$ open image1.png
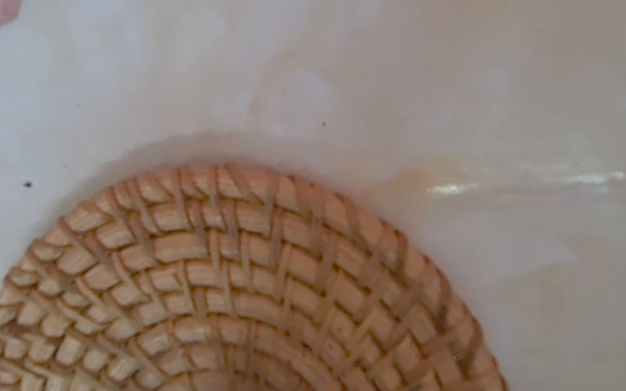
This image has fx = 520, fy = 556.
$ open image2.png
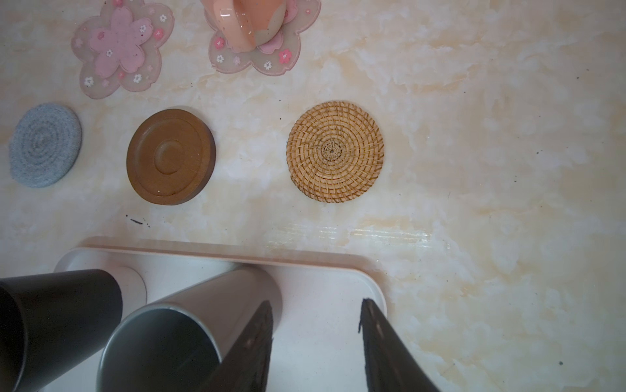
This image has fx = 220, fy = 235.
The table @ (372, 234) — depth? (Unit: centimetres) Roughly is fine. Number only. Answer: 23
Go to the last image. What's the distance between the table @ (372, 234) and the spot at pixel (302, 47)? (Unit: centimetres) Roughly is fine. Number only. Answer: 22
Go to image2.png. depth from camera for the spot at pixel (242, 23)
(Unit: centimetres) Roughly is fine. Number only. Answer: 20
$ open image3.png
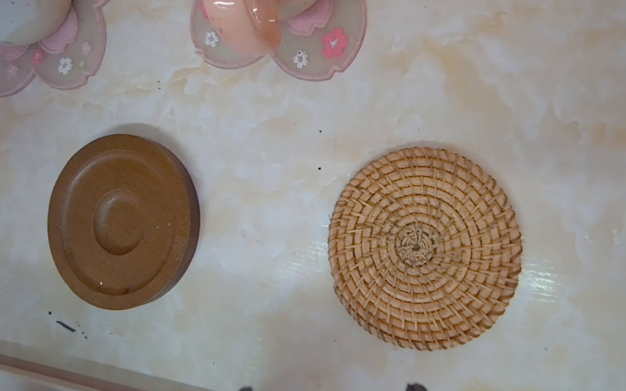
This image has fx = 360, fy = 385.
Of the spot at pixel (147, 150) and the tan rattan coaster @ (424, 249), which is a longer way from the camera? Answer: spot at pixel (147, 150)
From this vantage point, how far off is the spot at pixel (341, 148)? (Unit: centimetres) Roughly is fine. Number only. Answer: 22
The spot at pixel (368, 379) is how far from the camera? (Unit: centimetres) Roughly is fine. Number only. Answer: 21
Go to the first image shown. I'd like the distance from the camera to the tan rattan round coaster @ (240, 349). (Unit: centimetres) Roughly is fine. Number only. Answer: 9
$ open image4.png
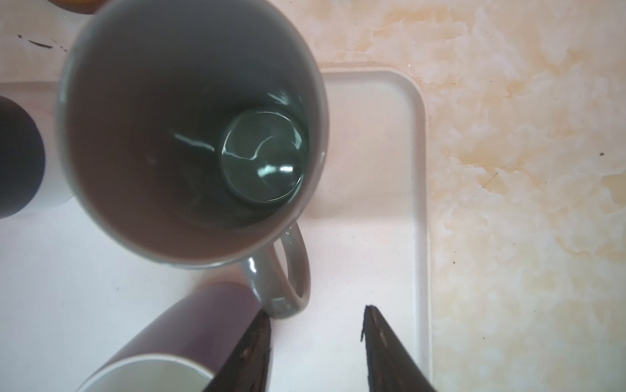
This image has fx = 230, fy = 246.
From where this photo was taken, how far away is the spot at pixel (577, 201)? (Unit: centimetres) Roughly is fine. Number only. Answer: 19
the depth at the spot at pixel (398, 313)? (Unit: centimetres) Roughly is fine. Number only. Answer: 19
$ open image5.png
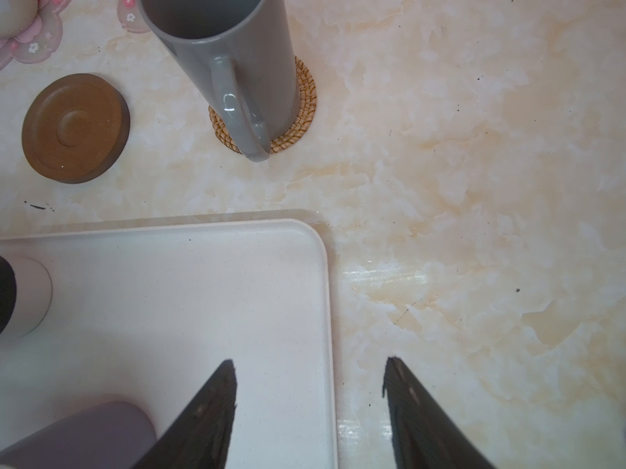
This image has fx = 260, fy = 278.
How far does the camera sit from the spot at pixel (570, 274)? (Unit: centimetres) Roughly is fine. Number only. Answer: 22
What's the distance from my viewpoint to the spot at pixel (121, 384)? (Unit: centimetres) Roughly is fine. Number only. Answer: 23
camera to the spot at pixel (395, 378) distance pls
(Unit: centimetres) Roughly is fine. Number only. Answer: 9
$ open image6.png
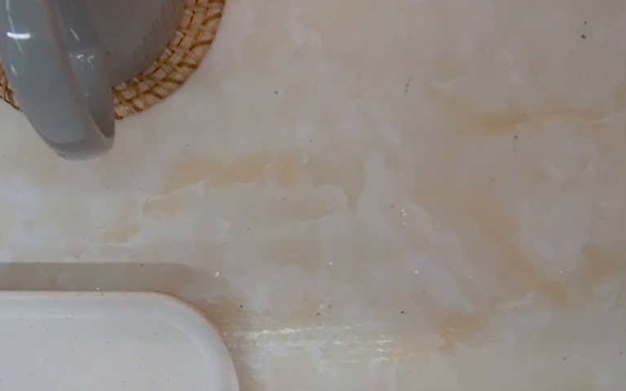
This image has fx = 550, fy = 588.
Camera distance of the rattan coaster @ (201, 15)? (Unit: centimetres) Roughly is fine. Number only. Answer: 21
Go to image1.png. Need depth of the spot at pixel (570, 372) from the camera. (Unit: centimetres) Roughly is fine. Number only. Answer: 9
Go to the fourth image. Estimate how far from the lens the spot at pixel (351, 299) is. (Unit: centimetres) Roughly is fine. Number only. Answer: 19
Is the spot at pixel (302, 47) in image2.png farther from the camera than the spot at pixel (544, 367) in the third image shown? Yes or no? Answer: yes
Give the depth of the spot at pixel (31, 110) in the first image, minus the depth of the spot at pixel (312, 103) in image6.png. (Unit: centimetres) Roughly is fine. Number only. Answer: -12
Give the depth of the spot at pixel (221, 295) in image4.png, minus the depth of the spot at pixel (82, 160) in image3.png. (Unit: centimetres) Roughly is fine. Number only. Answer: -10
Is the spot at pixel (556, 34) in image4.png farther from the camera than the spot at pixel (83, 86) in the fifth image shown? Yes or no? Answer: no
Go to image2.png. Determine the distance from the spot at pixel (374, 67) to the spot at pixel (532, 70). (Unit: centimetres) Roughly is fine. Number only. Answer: 16
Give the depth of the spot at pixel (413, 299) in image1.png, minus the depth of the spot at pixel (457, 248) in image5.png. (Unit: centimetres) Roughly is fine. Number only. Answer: -14
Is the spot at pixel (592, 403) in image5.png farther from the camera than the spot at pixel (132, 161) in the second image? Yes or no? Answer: no
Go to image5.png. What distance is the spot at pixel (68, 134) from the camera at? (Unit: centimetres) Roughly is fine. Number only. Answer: 26
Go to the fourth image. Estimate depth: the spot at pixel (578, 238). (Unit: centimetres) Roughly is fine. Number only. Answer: 19
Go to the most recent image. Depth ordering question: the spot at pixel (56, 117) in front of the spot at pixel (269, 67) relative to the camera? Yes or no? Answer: yes
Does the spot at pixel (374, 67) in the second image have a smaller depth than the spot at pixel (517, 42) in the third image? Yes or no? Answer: no
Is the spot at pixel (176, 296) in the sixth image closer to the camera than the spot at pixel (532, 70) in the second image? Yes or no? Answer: yes
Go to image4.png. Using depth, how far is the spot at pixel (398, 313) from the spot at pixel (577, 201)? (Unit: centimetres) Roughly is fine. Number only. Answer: 17
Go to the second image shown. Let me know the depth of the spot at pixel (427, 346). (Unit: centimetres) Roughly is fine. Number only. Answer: 21
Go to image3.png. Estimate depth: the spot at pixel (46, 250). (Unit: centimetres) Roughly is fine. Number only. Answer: 27
